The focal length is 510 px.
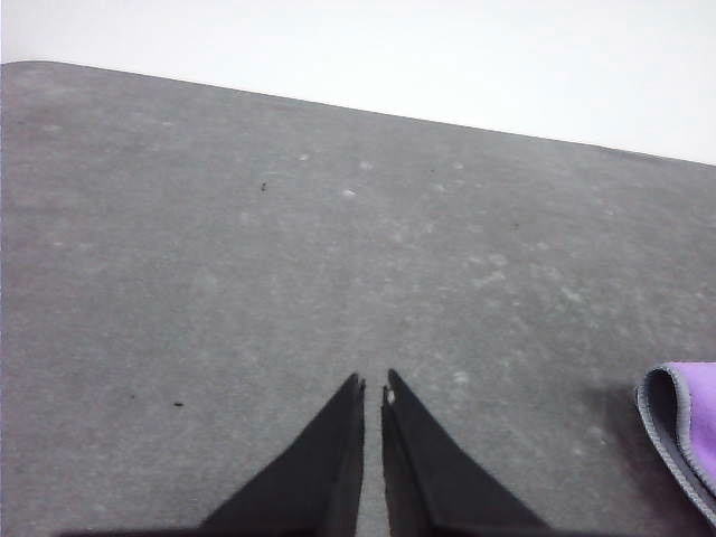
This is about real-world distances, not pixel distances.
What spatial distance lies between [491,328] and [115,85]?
54.8 cm

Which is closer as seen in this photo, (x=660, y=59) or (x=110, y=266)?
(x=110, y=266)

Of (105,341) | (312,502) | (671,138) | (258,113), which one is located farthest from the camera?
(671,138)

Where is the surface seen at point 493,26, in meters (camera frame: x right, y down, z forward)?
(0.154, -0.307, 0.650)

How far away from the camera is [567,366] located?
0.33m

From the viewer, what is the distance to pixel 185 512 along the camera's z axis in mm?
206

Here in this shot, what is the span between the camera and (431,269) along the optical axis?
0.39 m

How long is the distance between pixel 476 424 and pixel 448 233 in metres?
0.21

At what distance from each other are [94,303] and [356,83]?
1.612 feet

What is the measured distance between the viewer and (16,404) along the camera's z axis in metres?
0.23

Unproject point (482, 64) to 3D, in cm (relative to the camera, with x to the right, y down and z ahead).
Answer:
(14.6, -26.9, 67.6)

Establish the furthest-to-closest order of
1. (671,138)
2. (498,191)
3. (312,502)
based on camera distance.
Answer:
(671,138), (498,191), (312,502)

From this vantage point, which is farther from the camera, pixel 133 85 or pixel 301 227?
pixel 133 85

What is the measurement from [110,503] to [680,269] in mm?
474

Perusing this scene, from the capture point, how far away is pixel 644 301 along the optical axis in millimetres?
407

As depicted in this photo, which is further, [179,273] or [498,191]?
[498,191]

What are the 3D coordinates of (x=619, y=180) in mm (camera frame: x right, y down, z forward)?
(311, -110, 645)

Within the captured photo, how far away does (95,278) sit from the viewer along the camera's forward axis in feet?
1.04

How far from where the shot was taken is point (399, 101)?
0.70 meters

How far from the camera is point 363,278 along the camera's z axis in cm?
36.9

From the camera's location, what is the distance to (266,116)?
2.041ft

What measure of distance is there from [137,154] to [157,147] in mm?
27

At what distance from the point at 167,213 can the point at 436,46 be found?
435 mm
